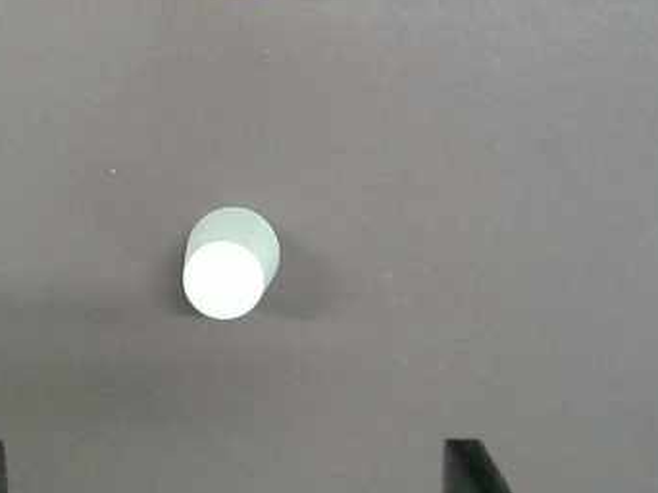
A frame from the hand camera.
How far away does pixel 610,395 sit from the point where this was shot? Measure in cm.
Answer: Maybe 63.9 centimetres.
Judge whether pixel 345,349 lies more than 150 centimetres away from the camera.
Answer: Nope.
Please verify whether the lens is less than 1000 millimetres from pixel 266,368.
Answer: Yep.
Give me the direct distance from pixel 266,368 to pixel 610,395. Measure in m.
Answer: Around 0.283 metres.
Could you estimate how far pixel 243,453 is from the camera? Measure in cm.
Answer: Estimated at 63.6 centimetres.
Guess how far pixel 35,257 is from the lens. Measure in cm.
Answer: Pixel 35,257 sits about 59.0 centimetres away.
